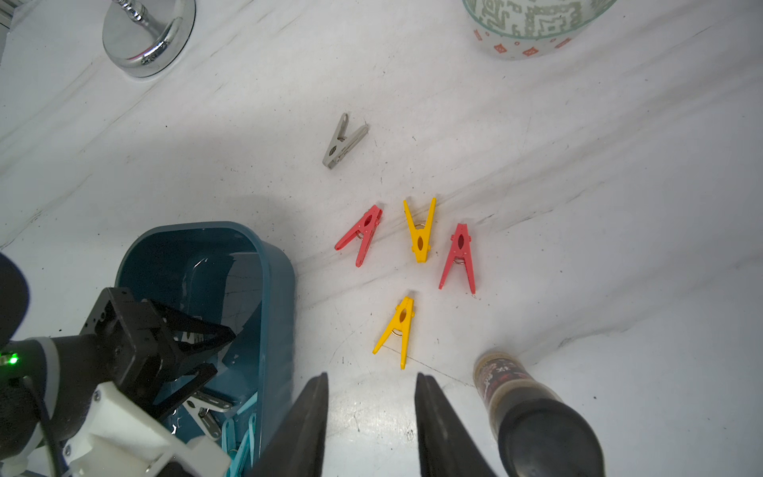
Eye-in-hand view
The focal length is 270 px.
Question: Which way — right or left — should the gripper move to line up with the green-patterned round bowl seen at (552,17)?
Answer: right

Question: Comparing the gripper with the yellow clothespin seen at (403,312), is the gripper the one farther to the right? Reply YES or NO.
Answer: NO

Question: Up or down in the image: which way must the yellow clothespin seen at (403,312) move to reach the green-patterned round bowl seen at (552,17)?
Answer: up

